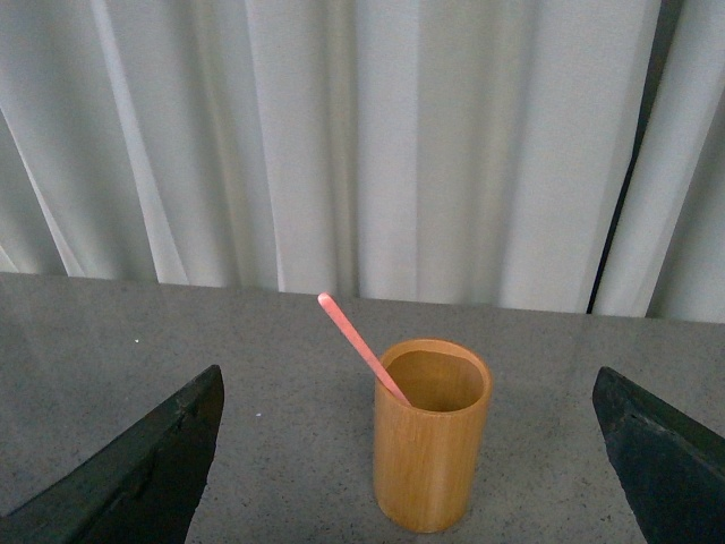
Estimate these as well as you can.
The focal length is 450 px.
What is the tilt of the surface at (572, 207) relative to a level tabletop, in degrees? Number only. 87
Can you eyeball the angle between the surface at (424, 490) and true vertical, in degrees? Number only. 0
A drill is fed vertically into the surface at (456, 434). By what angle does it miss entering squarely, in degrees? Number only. 89
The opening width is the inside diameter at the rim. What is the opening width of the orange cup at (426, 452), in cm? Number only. 7.2
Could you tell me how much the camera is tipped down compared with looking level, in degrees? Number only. 30
